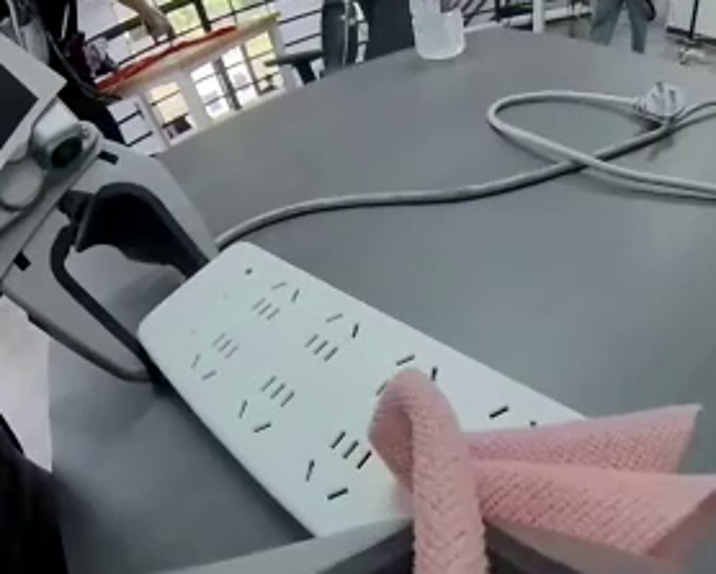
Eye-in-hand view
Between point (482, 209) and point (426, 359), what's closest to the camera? point (426, 359)
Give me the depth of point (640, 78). 383 millimetres
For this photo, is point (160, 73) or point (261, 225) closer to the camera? point (261, 225)
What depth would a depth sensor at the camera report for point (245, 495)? 158 millimetres
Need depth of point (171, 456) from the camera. 183 millimetres
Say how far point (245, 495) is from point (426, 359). 100 millimetres
